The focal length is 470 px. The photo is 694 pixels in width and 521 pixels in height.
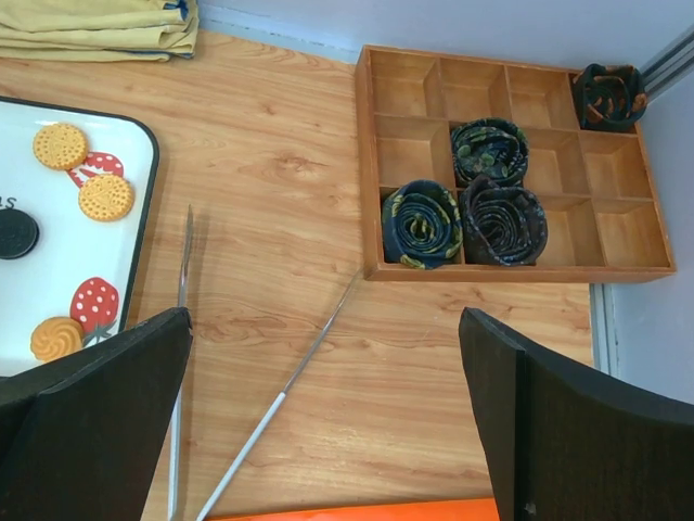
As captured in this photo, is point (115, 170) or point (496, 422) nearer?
point (496, 422)

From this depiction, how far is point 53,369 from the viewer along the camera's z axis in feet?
0.305

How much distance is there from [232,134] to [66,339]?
25.9cm

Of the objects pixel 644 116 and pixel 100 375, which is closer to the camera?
pixel 100 375

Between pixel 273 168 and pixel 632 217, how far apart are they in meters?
0.431

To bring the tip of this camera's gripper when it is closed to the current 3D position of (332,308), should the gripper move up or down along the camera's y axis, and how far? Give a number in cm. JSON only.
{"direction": "down", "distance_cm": 3.0}

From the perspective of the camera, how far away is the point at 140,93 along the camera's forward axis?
19.45 inches

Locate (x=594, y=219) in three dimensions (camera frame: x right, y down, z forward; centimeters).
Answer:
(27.4, -4.5, 51.6)

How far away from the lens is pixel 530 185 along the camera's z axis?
557 mm

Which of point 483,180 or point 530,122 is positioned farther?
point 530,122

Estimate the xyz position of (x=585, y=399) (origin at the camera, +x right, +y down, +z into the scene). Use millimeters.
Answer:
(39, 23, 77)

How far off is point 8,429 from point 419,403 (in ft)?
1.406

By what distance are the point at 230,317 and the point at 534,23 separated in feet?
1.500

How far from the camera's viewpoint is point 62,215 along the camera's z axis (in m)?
0.437

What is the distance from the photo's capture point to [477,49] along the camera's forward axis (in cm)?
55.7

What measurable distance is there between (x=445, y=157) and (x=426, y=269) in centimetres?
14.0

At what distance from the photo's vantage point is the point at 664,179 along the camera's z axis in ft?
1.802

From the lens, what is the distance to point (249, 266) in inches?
18.38

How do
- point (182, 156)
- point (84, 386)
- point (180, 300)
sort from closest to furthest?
1. point (84, 386)
2. point (180, 300)
3. point (182, 156)

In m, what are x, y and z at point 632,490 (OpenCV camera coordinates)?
(0.038, 0.031, 0.062)

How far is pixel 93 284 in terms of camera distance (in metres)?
0.425

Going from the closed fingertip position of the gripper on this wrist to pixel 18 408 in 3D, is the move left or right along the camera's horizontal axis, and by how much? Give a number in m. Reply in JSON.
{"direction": "left", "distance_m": 0.044}

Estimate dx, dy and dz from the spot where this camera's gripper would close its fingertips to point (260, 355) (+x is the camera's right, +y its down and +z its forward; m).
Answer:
(-0.075, 0.072, 0.295)

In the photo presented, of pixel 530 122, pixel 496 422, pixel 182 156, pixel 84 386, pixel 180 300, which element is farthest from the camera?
pixel 530 122

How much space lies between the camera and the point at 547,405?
8.8 cm

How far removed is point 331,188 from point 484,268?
0.182 m

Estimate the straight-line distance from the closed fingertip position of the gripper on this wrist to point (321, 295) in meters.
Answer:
0.326
